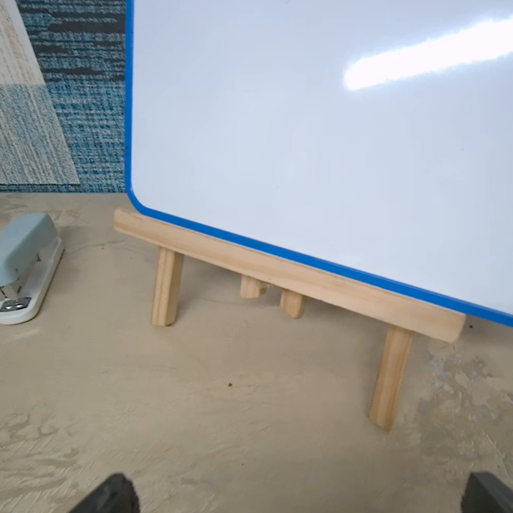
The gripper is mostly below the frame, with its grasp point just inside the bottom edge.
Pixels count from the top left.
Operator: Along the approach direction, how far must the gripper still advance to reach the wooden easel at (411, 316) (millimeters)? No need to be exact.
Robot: About 91 millimetres
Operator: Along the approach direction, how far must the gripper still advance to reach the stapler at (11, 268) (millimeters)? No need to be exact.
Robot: About 179 millimetres
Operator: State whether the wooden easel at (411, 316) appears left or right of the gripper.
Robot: Right
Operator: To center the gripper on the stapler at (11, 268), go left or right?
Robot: Left
